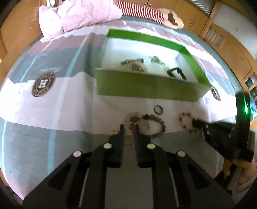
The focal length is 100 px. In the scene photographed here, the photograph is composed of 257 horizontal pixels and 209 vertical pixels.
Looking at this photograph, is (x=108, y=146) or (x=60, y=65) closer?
(x=108, y=146)

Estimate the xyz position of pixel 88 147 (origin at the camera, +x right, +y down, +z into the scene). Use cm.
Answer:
(-6.6, 7.6, 14.3)

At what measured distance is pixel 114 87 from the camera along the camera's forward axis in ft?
0.597

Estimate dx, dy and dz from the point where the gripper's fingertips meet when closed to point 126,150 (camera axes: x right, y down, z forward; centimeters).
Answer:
(-0.4, 4.8, 2.5)

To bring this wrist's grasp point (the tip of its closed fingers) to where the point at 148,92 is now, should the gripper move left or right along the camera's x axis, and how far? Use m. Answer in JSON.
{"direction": "right", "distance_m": 0.042}

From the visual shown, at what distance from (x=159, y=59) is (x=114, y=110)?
0.251m

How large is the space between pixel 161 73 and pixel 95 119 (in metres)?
0.219

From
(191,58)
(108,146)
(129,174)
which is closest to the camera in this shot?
(108,146)

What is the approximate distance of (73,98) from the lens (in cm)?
18.2

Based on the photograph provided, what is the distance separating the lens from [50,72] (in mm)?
207

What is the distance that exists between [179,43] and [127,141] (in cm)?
35.6

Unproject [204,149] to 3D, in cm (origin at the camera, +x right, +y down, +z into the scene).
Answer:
(19.5, 12.1, 17.4)

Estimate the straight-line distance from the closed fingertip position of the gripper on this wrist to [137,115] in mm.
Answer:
67

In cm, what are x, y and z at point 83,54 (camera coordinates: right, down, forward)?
(-13.8, -14.4, 25.7)

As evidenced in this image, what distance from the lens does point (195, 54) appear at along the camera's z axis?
45.4 cm

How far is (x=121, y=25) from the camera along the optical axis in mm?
464

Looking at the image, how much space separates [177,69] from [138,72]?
0.533ft

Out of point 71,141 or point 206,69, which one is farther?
point 206,69

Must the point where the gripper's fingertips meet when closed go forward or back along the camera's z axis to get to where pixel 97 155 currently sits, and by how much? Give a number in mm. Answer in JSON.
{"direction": "back", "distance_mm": 65}

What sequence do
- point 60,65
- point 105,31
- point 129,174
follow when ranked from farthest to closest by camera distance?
point 105,31 → point 60,65 → point 129,174

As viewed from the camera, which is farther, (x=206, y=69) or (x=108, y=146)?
(x=206, y=69)

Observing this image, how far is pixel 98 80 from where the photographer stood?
0.162 meters

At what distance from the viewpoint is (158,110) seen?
20.7 centimetres

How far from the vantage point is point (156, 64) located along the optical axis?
0.294 m

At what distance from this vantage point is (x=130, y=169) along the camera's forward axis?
0.139 m

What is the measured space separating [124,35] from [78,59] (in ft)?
0.518

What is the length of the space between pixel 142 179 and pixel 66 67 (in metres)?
0.316
